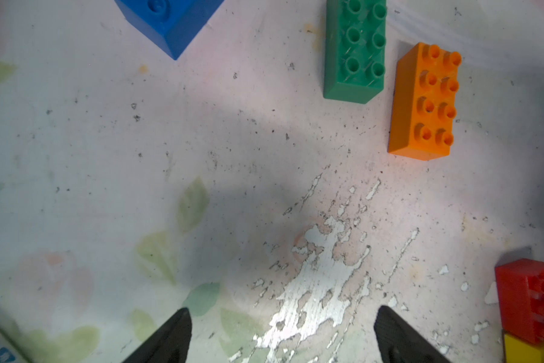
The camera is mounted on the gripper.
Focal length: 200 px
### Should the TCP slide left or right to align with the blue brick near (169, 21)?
left

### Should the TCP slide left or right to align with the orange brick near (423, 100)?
right

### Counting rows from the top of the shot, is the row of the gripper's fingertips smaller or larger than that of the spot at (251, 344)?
smaller

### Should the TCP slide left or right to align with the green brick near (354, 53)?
right

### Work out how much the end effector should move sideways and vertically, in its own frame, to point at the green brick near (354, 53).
right: 43 mm and up: 103 mm

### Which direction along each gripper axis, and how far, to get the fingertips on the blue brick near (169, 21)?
left: 58 mm, up: 114 mm and forward: 66 mm

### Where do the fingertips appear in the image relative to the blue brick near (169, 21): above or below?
below

